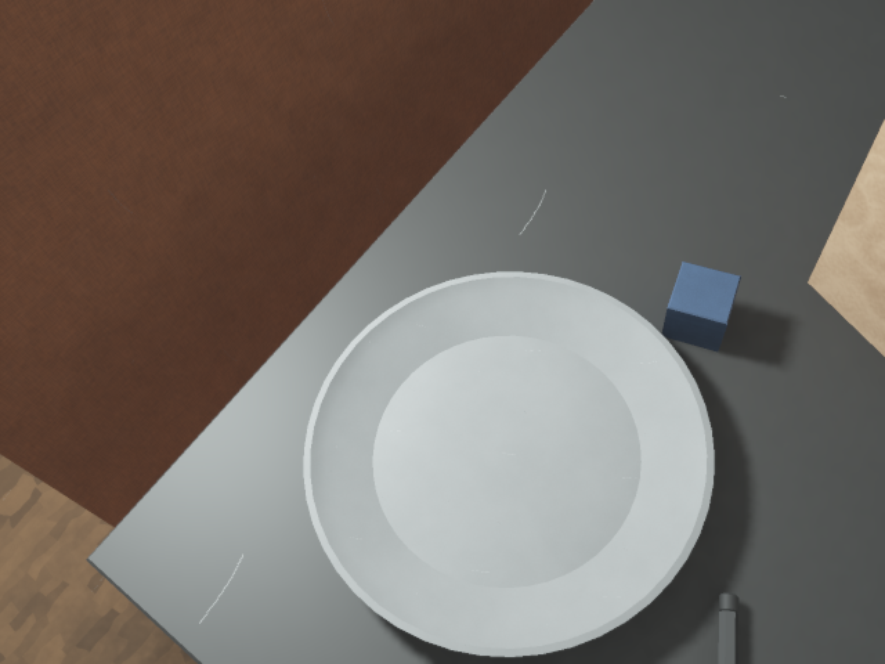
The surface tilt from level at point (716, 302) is 0°.
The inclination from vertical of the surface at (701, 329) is 0°.
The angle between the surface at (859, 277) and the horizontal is 90°.
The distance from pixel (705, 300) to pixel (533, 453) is 13.9 cm.
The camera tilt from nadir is 31°.
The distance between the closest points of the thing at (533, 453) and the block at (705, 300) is 0.9 cm.
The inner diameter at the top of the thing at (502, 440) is 23.1 cm.
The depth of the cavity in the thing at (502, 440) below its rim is 1.7 cm.
